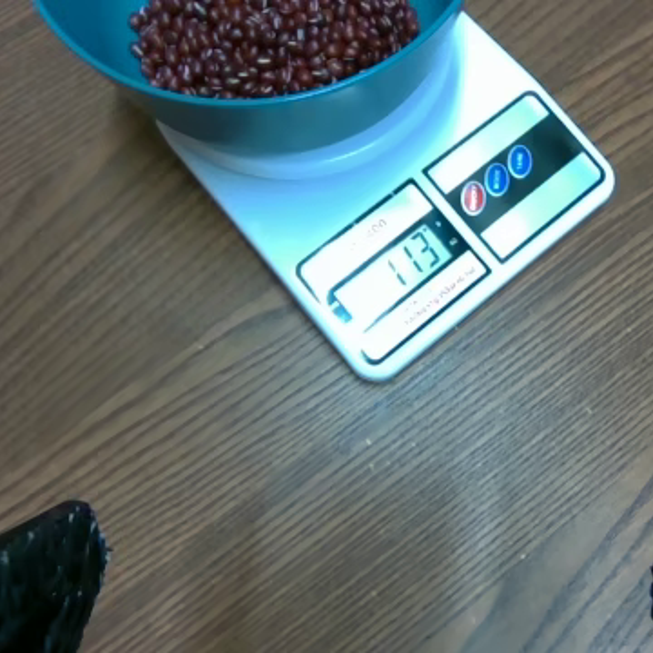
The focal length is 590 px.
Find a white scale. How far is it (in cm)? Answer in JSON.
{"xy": [394, 220], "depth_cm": 26.1}
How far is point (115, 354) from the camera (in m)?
0.27
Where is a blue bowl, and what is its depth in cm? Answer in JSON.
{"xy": [289, 124], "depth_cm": 20.0}
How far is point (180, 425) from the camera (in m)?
0.26
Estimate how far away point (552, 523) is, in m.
0.25
